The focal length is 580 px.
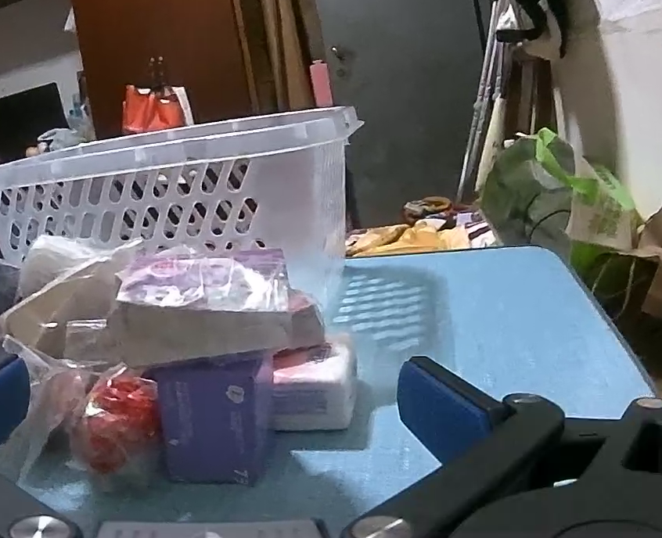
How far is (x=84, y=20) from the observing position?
7.767 ft

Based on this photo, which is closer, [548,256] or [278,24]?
[548,256]

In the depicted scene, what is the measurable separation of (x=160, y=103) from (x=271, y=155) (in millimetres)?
2288

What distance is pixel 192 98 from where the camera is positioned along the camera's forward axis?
244.7 cm

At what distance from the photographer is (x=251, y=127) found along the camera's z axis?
487 millimetres

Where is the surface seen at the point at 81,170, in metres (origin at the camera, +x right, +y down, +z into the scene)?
(-0.153, -0.061, 0.334)

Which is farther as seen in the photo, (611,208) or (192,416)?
(611,208)

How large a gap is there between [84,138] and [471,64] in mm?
1919

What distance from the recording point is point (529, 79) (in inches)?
63.39

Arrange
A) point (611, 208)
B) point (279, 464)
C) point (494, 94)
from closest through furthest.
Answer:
point (279, 464) < point (611, 208) < point (494, 94)

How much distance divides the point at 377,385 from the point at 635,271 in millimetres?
611

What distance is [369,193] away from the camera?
9.231 feet

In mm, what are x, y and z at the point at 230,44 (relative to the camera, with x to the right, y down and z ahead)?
(-413, -965, 2361)

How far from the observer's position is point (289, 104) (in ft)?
8.93

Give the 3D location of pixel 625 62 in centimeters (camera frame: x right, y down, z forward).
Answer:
(60.5, -38.6, 100.6)

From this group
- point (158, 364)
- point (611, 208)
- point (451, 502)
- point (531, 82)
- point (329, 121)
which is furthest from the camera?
point (531, 82)

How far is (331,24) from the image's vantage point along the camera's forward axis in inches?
102.00

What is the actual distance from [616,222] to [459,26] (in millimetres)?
1956

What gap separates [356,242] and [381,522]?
4.222 feet

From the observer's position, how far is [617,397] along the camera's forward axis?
9.79 inches

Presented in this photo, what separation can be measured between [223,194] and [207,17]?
7.534 feet

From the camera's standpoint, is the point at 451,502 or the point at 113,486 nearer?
the point at 451,502

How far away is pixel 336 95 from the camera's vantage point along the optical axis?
2.70m
